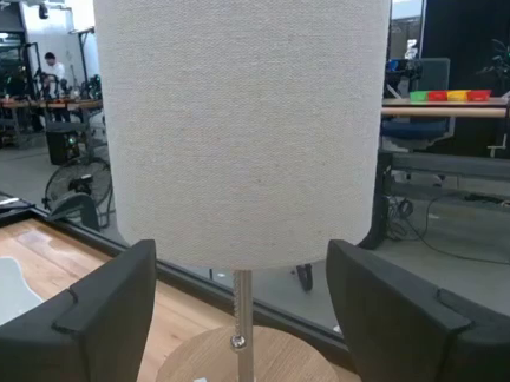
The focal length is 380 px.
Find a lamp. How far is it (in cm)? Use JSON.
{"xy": [241, 57], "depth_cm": 17.1}
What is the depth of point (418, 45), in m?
2.809
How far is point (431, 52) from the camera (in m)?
2.755
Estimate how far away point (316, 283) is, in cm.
188.4
